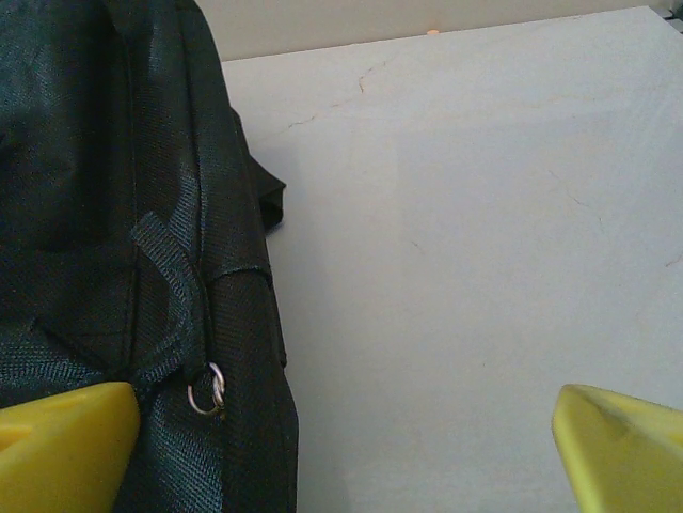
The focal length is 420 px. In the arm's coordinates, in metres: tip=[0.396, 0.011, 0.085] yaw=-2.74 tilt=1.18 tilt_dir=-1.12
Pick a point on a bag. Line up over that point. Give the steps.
Bag: pixel (136, 282)
Where the gripper would land: (368, 484)
Gap right in the image ≈ -0.071 m
Gap up in the image ≈ 0.046 m
Image right, in the arm's axes = (cos(yaw), sin(yaw)) = (cos(-2.74), sin(-2.74)) = (-0.920, -0.391)
Image up, in the arm's axes = (-sin(yaw), cos(yaw)) = (0.391, -0.920)
Move = gap right · image right + gap up · image up = -0.071 · (-0.920, -0.391) + 0.046 · (0.391, -0.920) = (0.083, -0.015) m
Goal = tip + move = (0.396, 0.011) + (0.083, -0.015) = (0.479, -0.004) m
Length of the move = √(0.083² + (-0.015)²) = 0.084 m
Lined up before moving (within 0.02 m)? 0.084 ≥ 0.02, so no
